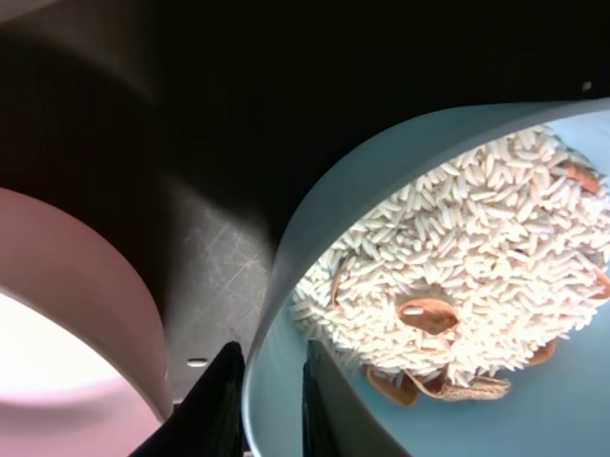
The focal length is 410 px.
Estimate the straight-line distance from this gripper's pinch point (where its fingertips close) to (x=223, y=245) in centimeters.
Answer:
4.0

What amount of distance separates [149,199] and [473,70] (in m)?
0.088

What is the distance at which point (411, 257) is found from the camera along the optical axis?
0.112m

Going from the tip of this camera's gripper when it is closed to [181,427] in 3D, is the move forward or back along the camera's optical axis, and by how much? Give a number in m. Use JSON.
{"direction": "back", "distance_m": 0.033}

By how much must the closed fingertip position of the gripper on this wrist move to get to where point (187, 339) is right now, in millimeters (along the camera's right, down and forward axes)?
(-30, 2, 38)

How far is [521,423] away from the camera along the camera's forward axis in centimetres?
13.8

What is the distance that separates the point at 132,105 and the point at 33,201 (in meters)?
0.037

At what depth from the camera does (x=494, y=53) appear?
103 mm

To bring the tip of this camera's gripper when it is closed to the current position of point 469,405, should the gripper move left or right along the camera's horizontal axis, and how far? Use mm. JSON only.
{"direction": "right", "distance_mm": 62}

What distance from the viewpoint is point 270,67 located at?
0.097 m

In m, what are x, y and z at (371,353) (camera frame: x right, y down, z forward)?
(0.020, 0.037, 0.125)

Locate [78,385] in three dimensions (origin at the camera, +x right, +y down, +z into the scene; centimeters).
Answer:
(-7.6, 5.3, 13.2)

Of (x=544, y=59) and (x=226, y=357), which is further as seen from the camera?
(x=544, y=59)

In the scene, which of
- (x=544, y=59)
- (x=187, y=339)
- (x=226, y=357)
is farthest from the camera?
(x=187, y=339)

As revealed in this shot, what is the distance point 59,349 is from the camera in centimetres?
12.4

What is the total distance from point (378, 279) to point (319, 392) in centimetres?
4.8

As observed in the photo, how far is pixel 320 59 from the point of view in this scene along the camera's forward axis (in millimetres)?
97

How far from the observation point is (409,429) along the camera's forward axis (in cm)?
13.2

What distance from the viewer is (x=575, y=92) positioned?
0.110m

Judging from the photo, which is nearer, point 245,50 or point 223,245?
point 245,50

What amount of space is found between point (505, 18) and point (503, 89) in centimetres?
1.7

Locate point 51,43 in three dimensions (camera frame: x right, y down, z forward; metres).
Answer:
(-0.057, -0.041, 0.087)

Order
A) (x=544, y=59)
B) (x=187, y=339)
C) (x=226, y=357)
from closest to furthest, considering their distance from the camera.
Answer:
(x=226, y=357), (x=544, y=59), (x=187, y=339)

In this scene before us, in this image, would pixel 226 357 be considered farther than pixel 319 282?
No

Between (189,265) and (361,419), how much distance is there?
0.072 metres

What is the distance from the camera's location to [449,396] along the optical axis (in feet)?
0.447

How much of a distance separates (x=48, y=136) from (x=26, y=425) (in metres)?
0.103
